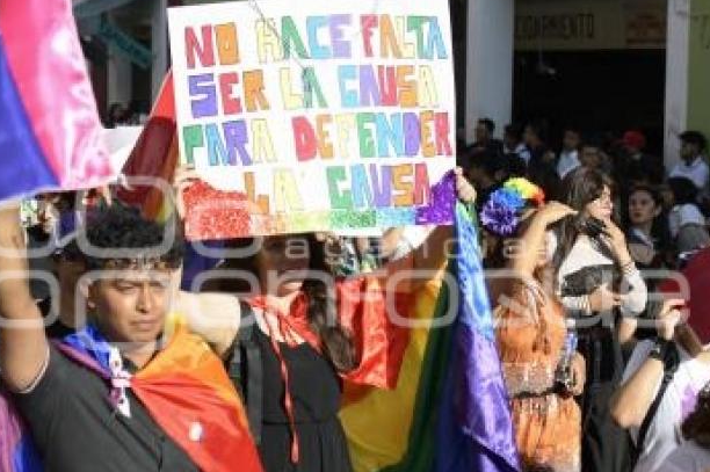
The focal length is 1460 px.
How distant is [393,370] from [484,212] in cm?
91

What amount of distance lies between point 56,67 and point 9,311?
52cm

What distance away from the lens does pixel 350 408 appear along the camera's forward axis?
504 centimetres

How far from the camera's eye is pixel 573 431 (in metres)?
5.34

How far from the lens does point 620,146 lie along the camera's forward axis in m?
10.8

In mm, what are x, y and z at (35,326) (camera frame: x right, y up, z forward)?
(-681, -193, 3087)

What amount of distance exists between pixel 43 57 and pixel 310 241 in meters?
1.76

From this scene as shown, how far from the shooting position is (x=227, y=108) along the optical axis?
4.50 metres

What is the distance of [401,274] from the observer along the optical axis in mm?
4891

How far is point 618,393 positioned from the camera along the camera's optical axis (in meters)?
4.04

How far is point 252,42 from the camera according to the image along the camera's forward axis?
15.0ft

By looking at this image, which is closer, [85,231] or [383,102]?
[85,231]

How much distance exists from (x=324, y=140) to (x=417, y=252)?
593 mm

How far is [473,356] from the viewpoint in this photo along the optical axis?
15.3 feet

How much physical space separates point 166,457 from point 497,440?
1544mm

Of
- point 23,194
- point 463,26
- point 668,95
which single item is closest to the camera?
point 23,194

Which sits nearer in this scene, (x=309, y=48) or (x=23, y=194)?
(x=23, y=194)

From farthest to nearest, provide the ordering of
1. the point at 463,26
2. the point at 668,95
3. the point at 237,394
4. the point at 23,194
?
the point at 463,26, the point at 668,95, the point at 237,394, the point at 23,194

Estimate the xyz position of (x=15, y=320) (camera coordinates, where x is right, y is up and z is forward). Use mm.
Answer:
(-719, -179, 3068)

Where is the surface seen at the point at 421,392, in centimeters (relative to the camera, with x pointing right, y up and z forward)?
(22, -53, 491)

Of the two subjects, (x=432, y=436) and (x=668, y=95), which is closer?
(x=432, y=436)

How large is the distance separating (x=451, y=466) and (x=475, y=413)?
25 cm

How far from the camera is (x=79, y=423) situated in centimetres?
321
